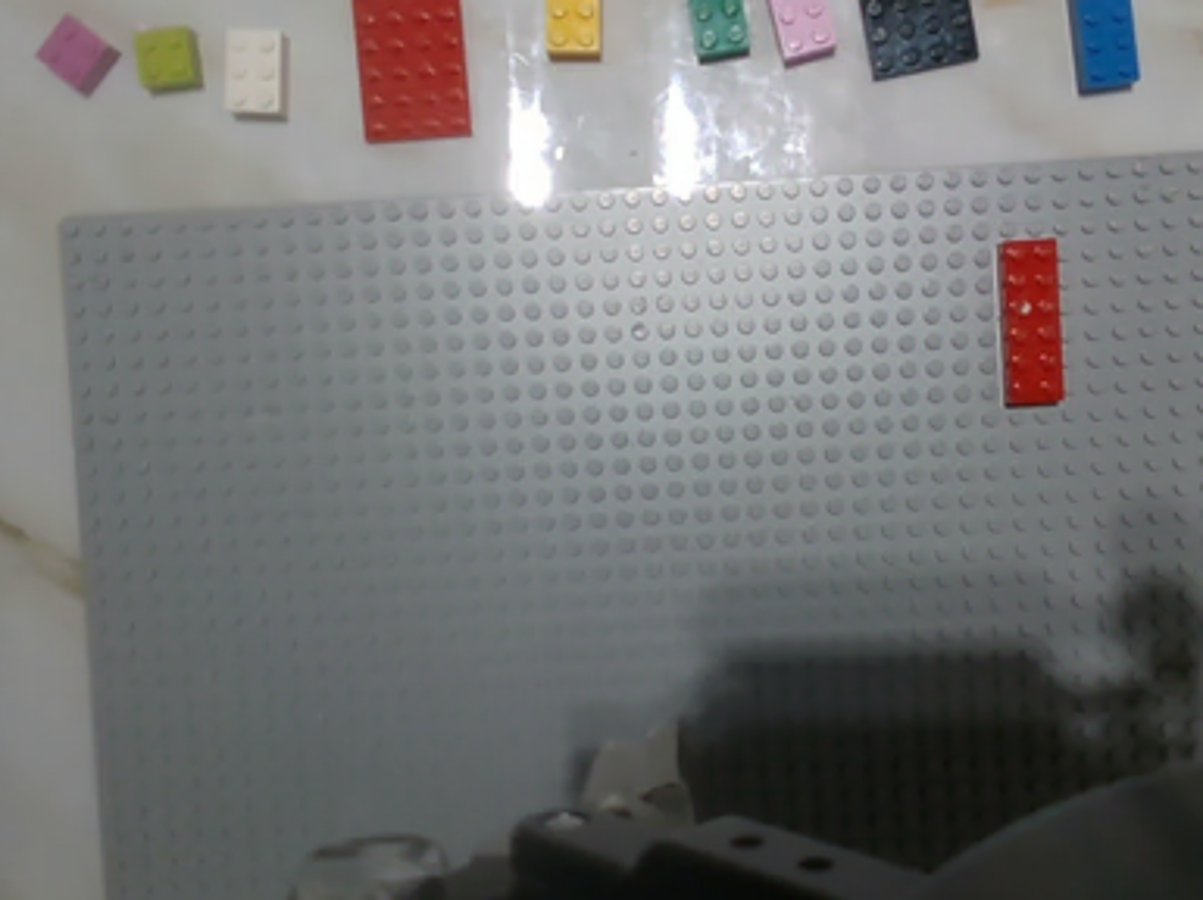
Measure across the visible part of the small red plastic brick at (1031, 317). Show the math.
Actual size ≈ 4.8 cm
Opposite edges: (1028, 242), (1035, 404)
Apparent size = √((1035 - 1028)² + (404 - 242)²) = 162 px
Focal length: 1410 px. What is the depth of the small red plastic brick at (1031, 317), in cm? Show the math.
Depth = focal length · actual size / apparent size = 1410 · 4.8 / 162 = 41.8 cm
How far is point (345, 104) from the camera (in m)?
0.408
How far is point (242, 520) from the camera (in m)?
0.421
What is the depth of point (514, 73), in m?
0.409
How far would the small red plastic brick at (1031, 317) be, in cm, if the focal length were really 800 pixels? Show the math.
Depth = focal length · actual size / apparent size = 800 · 4.8 / 162 = 23.7 cm
